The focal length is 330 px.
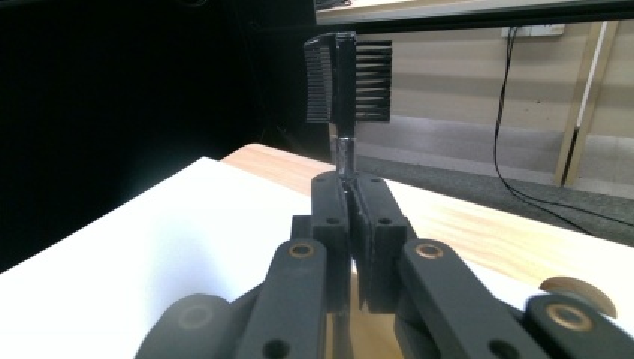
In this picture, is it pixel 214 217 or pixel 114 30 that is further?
pixel 114 30

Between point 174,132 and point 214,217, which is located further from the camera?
point 174,132

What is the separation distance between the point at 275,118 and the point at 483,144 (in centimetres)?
92.3

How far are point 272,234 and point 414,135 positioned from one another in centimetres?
130.9

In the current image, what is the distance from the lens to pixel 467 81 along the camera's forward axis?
4.110 ft

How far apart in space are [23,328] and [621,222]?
1541 millimetres

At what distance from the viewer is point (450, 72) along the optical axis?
4.181 ft

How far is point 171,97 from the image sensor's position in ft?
3.72

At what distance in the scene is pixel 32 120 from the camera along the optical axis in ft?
2.75

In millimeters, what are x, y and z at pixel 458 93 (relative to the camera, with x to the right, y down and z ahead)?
(569, -342, 1298)

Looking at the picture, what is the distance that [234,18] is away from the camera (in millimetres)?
1309

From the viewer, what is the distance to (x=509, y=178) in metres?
1.39

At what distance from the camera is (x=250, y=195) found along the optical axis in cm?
45.1

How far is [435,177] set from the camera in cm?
152.6

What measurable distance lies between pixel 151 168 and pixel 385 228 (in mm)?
1171

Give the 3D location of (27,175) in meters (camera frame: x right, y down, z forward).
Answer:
(-0.746, -0.007, 0.833)

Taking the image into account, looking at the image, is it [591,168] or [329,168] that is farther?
[591,168]
